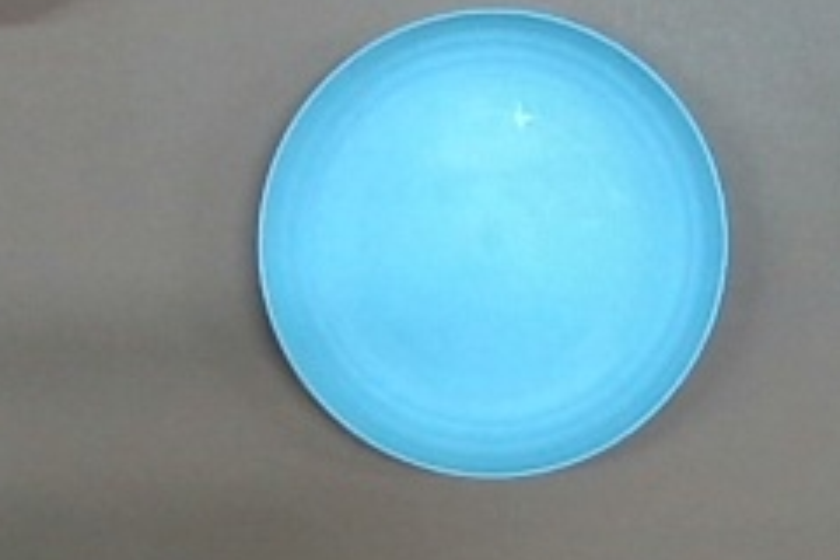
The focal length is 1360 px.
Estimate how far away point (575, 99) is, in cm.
59.2
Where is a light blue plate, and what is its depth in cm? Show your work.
Pixel: (491, 243)
Edges: (257, 245), (729, 245)
Size in the image = 729 - 257 = 472 px
Actual size ≈ 20.6 cm
Distance = focal length × actual size / size in the image = 1360 × 20.6 / 472 = 59.4 cm
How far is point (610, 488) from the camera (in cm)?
61.5
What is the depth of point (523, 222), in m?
0.599
